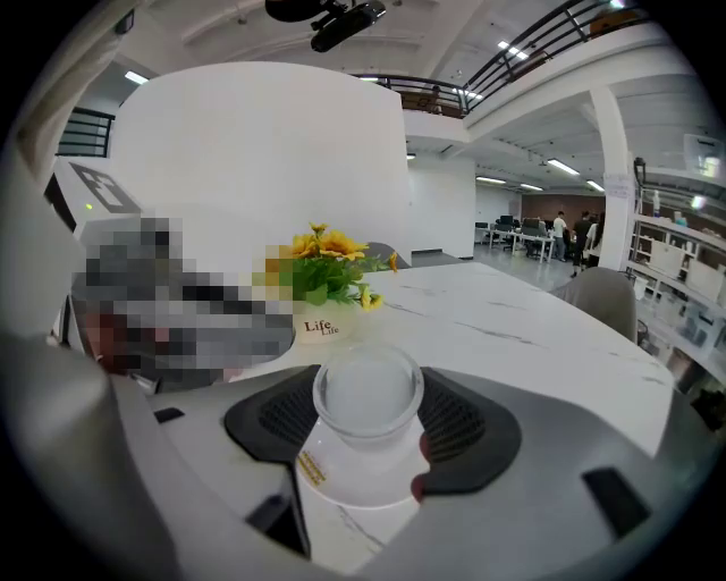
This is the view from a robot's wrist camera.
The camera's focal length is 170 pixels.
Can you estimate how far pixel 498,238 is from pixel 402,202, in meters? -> approx. 5.83 m
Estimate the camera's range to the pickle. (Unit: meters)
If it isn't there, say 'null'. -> null
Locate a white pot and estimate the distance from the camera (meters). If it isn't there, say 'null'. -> 323,327, 0.25 m
